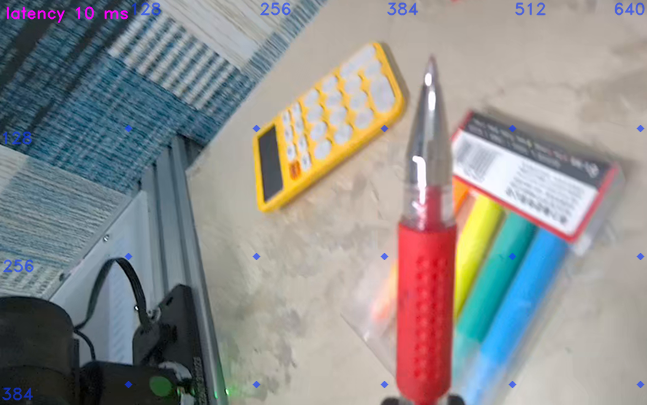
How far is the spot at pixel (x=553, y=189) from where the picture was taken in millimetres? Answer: 174 mm
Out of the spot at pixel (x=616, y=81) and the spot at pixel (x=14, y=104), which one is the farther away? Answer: The spot at pixel (x=14, y=104)
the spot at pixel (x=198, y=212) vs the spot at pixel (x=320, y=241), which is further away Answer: The spot at pixel (x=198, y=212)
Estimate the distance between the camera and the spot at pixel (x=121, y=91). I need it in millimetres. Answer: 520 mm
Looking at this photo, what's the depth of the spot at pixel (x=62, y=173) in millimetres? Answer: 558 mm
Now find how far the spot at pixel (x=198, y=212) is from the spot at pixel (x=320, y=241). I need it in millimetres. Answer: 186 mm
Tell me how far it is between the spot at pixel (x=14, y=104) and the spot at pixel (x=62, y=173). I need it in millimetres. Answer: 84 mm
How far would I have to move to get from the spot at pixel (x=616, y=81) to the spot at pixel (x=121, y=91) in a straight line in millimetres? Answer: 498 mm
